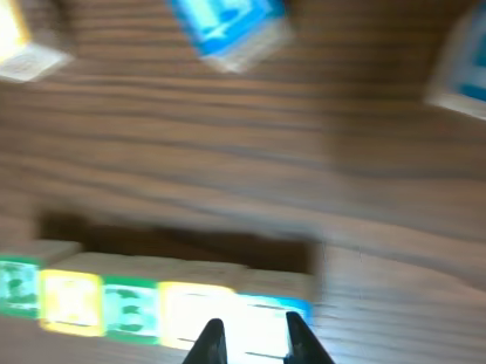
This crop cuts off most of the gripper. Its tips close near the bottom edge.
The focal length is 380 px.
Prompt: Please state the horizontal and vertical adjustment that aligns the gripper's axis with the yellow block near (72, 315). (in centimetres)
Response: It's 7.9 centimetres left and 4.5 centimetres down in the gripper's frame.

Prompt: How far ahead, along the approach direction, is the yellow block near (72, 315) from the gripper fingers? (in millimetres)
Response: The yellow block near (72, 315) is 65 millimetres ahead.

